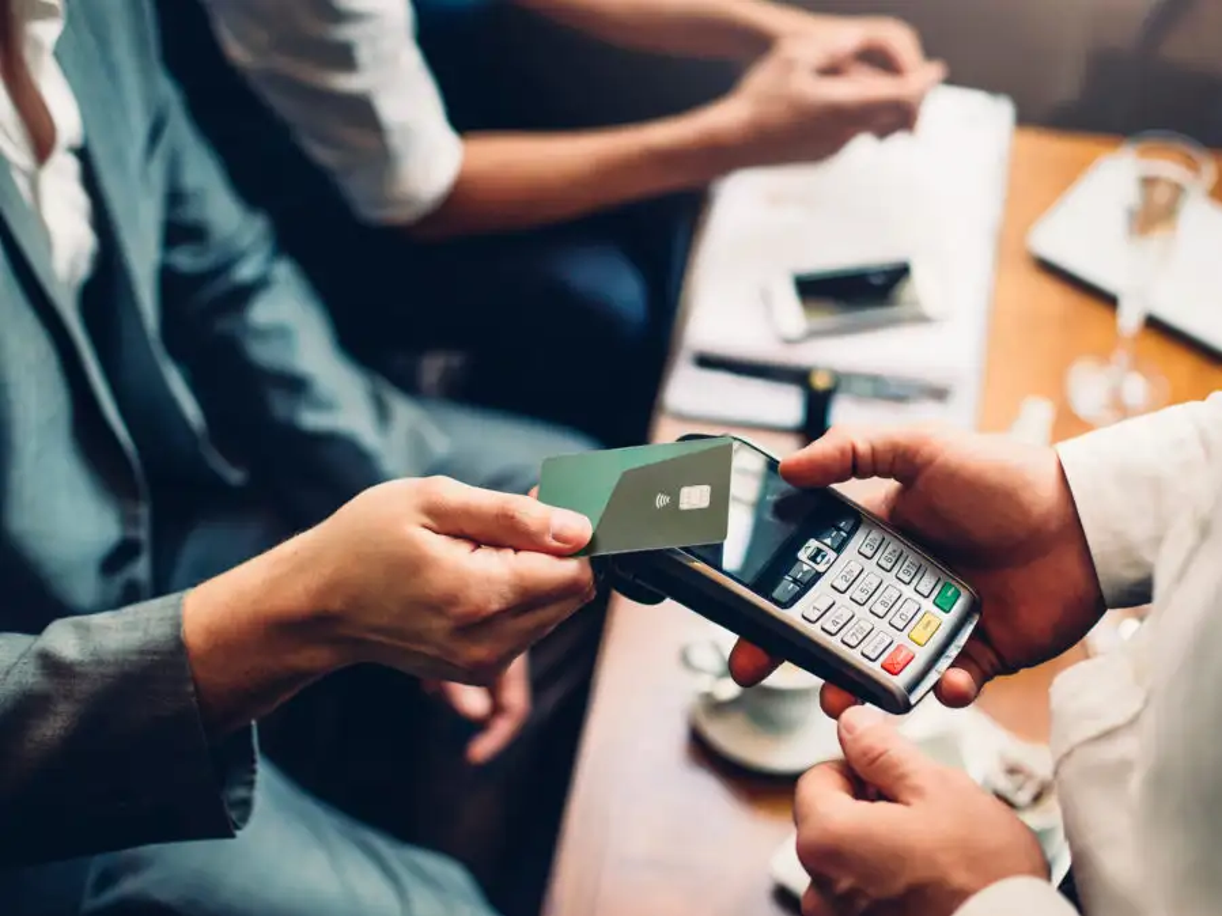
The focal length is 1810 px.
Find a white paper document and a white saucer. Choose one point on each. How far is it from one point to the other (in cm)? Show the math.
White paper document: at (843, 231), depth ≈ 143.8 cm
White saucer: at (763, 741), depth ≈ 113.4 cm
Offset across the image ≈ 36.6 cm
Depth offset = 143.8 − 113.4 = 30.4 cm
Total distance = √(offset across the image² + depth offset²) = √(36.6² + 30.4²) = 47.6 cm
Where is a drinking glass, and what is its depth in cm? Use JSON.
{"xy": [1146, 267], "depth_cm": 131.1}
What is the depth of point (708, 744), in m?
1.141
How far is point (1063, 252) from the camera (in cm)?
144.2
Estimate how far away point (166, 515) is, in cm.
137.8
